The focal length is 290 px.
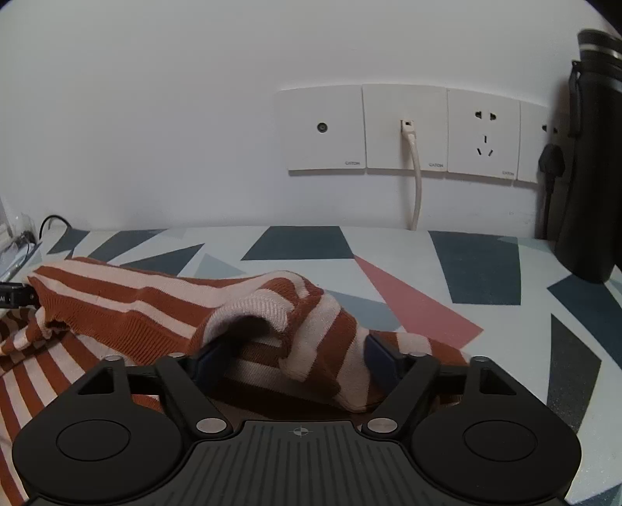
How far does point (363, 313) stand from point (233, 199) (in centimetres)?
22.9

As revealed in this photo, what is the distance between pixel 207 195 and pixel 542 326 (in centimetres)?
38.5

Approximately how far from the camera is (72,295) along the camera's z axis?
18.4cm

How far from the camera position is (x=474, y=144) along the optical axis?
9.30 inches

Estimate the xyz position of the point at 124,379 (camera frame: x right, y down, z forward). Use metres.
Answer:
(-0.051, 0.032, 0.071)

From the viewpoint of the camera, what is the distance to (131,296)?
196 mm

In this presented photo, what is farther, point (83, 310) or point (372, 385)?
point (83, 310)

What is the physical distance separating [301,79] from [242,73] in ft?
0.219

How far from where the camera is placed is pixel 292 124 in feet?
0.918

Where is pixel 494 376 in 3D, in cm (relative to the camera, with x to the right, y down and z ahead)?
(6.3, 3.4, 7.3)

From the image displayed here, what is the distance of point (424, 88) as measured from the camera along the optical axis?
223 mm

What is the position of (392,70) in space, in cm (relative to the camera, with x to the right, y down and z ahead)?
(9.3, -19.7, 22.4)

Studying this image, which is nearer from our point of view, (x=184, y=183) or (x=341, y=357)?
(x=341, y=357)

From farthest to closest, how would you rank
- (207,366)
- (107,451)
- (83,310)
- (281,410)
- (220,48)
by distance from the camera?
(220,48) > (83,310) > (281,410) > (207,366) > (107,451)

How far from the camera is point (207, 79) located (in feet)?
0.886

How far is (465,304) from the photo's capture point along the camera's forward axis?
192 mm

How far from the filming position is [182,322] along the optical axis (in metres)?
0.179

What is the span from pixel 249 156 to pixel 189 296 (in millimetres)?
194

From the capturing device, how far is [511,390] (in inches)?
2.50

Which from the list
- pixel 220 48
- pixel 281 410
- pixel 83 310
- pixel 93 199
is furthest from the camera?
pixel 93 199

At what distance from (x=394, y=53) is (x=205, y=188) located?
27.7cm

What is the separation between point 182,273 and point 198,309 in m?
0.109
